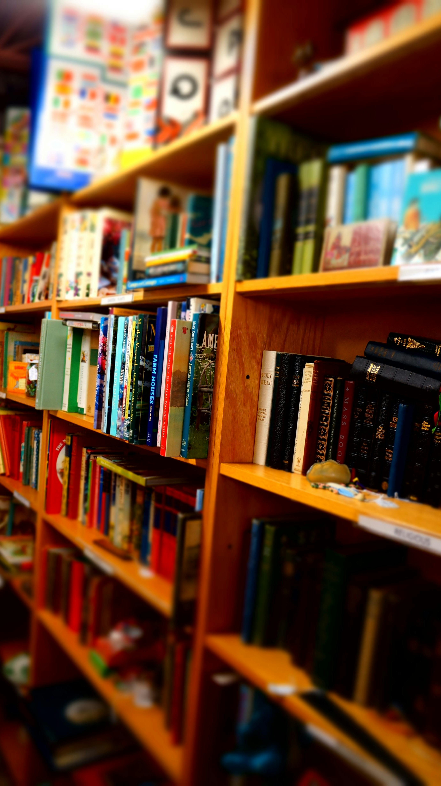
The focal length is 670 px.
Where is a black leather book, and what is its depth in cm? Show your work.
Pixel: (395, 379)
Edge pixels: (351, 367), (438, 390)
Span in pixels = sqrt((438 - 351)^2 + (390 - 367)^2) = 90 px
Real span ≈ 14.7 cm
Distance = focal length * real span / span in pixels = 670 * 14.7 / 90 = 109.4 cm
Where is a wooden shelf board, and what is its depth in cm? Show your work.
Pixel: (119, 702)
Edge pixels: (39, 611), (180, 769)
Span in pixels = sqrt((180 - 39)^2 + (769 - 611)^2) = 212 px
Real span ≈ 46.9 cm
Distance = focal length * real span / span in pixels = 670 * 46.9 / 212 = 148.2 cm
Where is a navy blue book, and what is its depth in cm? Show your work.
Pixel: (156, 376)
Edge pixels: (150, 443), (162, 306)
Span in pixels = sqrt((162 - 150)^2 + (443 - 306)^2) = 138 px
Real span ≈ 27.7 cm
Distance = focal length * real span / span in pixels = 670 * 27.7 / 138 = 134.5 cm
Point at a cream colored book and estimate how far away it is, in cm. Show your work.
Pixel: (264, 406)
Edge pixels: (260, 465), (268, 349)
Span in pixels = sqrt((268 - 260)^2 + (465 - 349)^2) = 116 px
Real span ≈ 22.2 cm
Distance = focal length * real span / span in pixels = 670 * 22.2 / 116 = 128.2 cm
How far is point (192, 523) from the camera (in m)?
1.269
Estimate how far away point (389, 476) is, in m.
1.103
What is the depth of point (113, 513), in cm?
170.0
